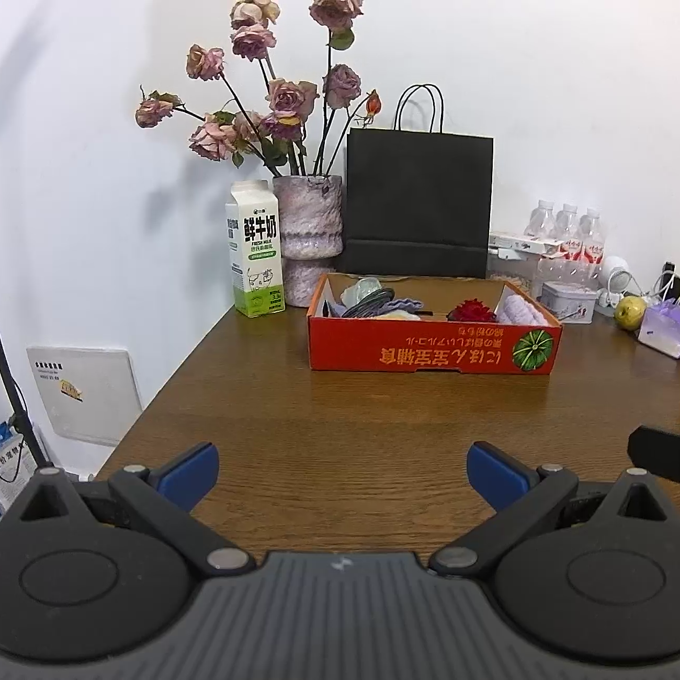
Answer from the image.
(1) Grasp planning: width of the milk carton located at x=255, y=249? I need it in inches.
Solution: It's about 3.5 in across.
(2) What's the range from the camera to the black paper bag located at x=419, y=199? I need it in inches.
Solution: It's 24.6 in away.
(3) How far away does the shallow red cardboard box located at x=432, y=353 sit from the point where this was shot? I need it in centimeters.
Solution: It's about 46.8 cm away.
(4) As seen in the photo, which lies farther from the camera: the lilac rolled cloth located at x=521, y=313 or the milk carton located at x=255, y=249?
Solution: It would be the milk carton.
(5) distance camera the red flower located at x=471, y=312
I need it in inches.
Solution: About 20.0 in.
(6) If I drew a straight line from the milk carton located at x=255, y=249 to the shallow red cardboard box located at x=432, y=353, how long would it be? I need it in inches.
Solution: 13.5 in or so.
